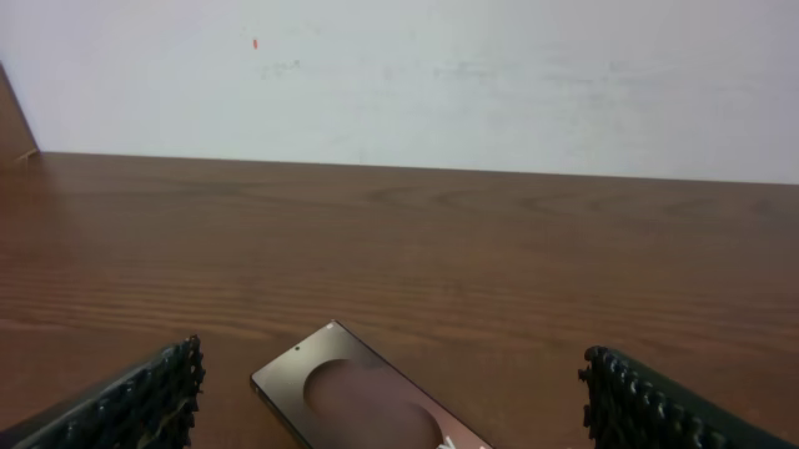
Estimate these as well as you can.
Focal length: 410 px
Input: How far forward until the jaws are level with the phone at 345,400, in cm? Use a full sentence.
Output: The remaining forward travel before the fingers are even with the phone at 345,400 is 11.6 centimeters.
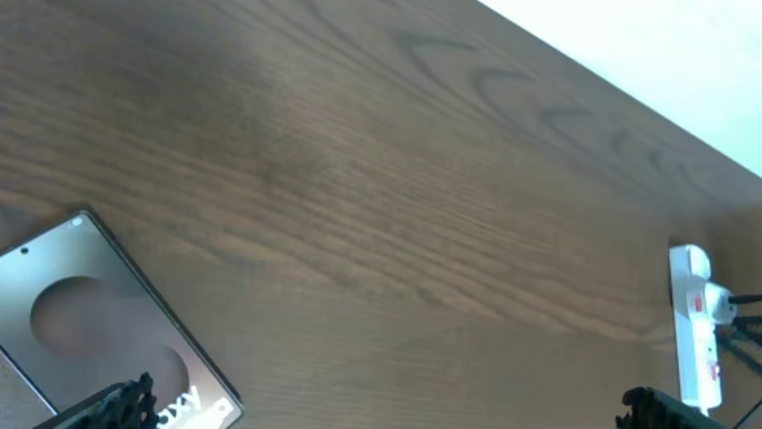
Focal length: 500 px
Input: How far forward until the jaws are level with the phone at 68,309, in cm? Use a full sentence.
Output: The remaining forward travel before the fingers are even with the phone at 68,309 is 16.7 centimeters.
